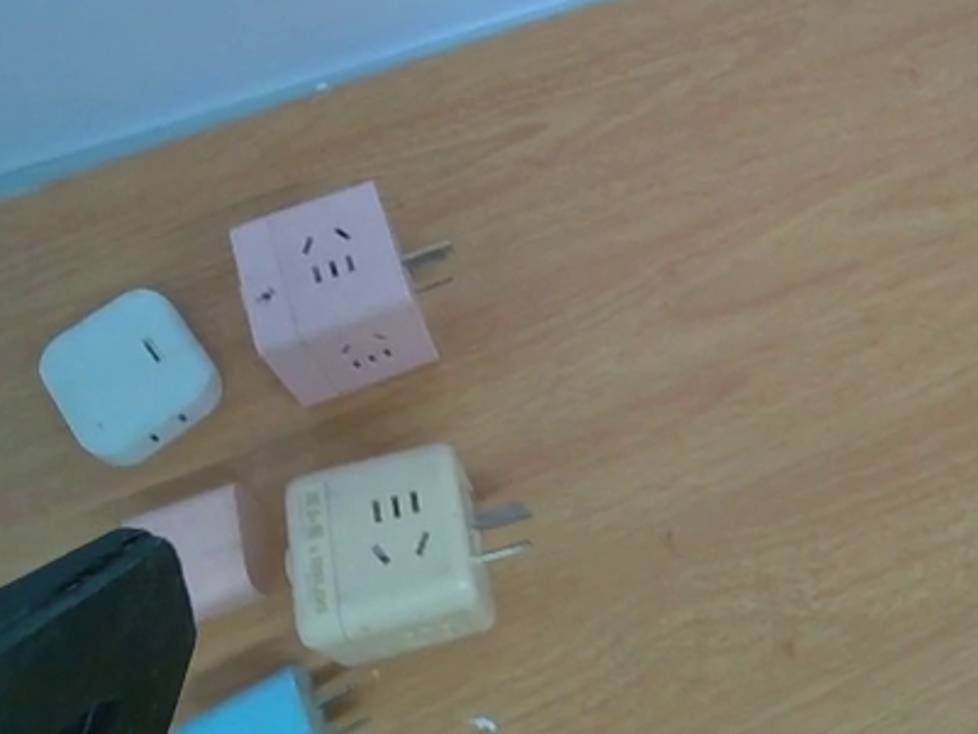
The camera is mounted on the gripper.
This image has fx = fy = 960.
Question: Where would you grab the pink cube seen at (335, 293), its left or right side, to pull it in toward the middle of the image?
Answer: right

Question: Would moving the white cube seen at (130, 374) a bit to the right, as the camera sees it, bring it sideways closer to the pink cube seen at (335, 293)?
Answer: yes

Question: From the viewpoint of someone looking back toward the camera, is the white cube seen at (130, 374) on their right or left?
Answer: right

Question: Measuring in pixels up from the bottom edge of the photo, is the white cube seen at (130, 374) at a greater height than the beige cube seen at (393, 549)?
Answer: yes

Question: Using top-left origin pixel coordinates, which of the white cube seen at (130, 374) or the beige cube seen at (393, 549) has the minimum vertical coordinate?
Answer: the white cube

